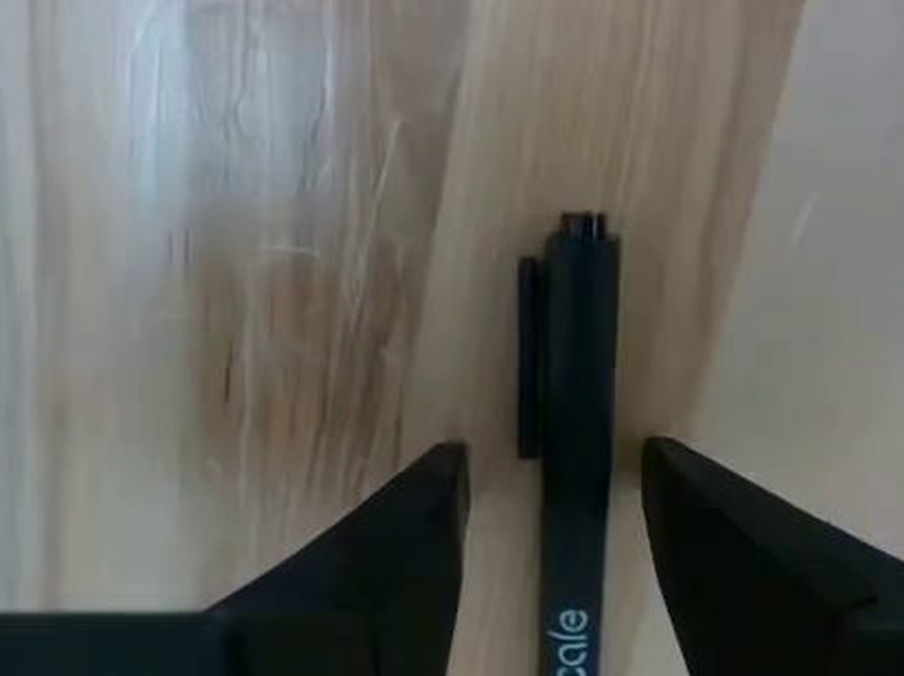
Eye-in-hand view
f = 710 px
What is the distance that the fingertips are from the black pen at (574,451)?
1.0 centimetres
